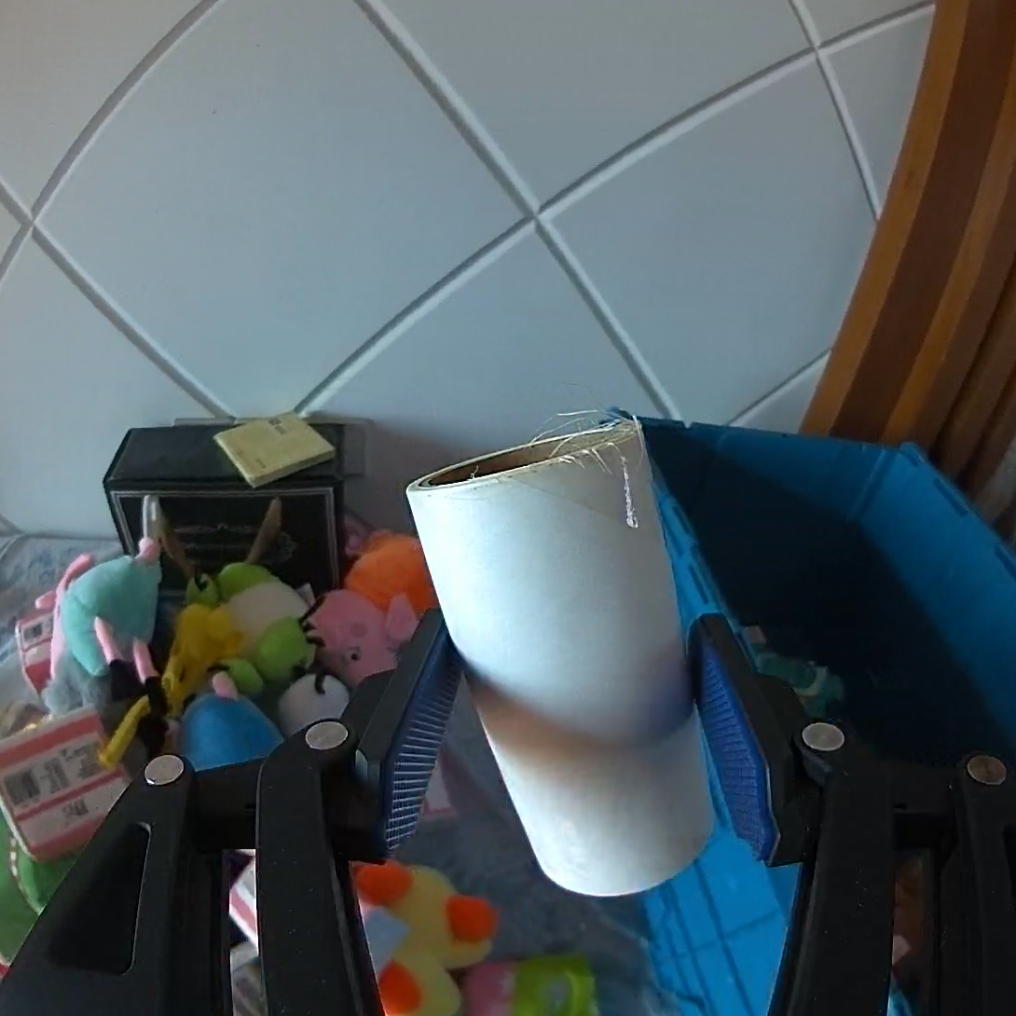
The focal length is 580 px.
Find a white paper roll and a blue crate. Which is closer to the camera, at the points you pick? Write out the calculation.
White paper roll: at (543, 546), depth ~ 9.4 cm
Blue crate: at (865, 568), depth ~ 67.1 cm
Depths: 9.4 < 67.1
Closer to the camera: white paper roll
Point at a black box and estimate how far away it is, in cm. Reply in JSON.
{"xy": [207, 500], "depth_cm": 51.3}
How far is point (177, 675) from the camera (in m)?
0.383
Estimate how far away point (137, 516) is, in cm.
48.8
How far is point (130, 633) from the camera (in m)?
0.345
